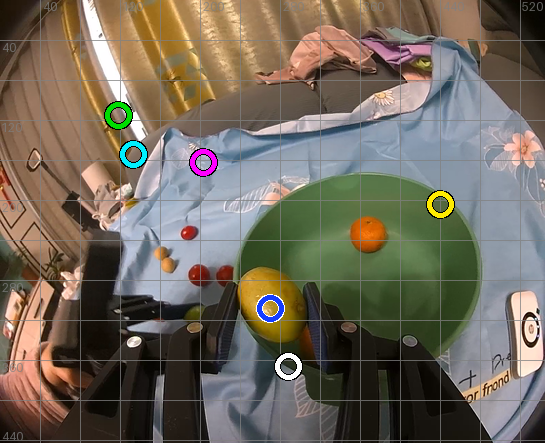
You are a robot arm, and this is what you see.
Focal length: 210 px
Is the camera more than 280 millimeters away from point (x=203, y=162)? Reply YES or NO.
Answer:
YES.
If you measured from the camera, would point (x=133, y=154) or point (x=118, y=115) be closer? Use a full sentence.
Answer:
Of point (x=133, y=154) and point (x=118, y=115), the one in front from the camera's view is point (x=133, y=154).
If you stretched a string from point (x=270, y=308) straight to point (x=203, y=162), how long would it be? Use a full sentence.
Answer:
The distance of point (x=270, y=308) from point (x=203, y=162) is about 611 millimeters.
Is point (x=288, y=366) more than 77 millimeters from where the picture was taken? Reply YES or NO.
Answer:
YES.
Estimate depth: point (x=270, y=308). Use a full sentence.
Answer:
Seen from the camera, point (x=270, y=308) lies at a depth of 95 millimeters.
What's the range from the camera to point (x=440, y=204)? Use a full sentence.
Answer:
The distance between the lens and point (x=440, y=204) is 149 millimeters.
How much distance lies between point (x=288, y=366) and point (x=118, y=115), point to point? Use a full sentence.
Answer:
The distance from point (x=288, y=366) to point (x=118, y=115) is 1300 millimeters.
